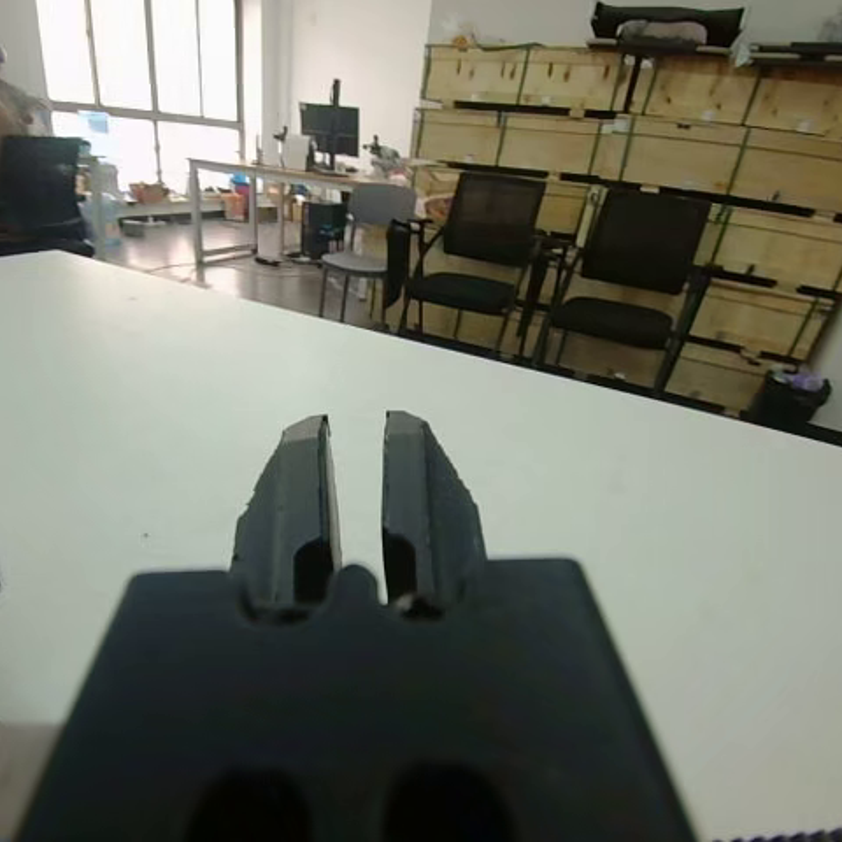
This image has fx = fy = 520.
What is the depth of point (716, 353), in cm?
250.9
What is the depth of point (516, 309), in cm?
269.0
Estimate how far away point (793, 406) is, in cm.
227.3
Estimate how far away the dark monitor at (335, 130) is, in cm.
427.1
